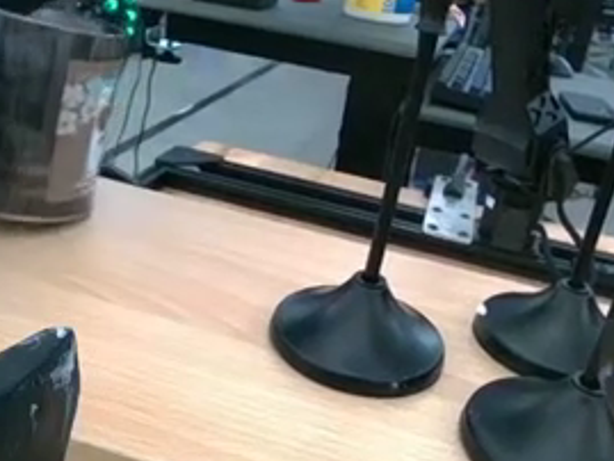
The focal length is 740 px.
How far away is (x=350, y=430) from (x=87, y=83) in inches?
7.14

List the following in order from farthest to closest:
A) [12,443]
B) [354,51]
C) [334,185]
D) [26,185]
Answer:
[354,51], [334,185], [26,185], [12,443]

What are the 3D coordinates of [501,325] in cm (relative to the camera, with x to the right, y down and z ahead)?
(7.9, 3.9, 30.8)

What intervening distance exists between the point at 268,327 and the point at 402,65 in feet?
2.80

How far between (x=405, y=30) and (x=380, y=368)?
0.99 meters

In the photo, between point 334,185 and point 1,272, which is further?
point 334,185

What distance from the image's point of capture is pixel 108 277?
306 millimetres

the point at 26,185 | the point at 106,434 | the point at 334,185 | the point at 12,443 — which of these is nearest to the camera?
the point at 12,443

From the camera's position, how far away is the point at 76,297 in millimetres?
286

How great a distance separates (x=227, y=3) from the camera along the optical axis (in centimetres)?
118.2

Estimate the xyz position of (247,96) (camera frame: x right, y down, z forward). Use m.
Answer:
(-0.321, -0.709, 3.901)

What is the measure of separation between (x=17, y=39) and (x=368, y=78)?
85.0 cm

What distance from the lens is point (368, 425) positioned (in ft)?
0.81

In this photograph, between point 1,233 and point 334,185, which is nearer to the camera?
point 1,233

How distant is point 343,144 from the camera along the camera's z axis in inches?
45.25

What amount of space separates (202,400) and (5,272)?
109 mm

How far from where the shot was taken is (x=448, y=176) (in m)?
0.99

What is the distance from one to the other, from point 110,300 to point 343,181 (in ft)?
2.05

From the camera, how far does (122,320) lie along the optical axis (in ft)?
0.91

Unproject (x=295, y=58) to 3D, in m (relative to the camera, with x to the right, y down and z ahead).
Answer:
(-0.020, -0.264, 1.126)

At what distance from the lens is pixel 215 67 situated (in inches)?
168.06

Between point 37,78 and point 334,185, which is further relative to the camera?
point 334,185

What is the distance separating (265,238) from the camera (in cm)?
37.0
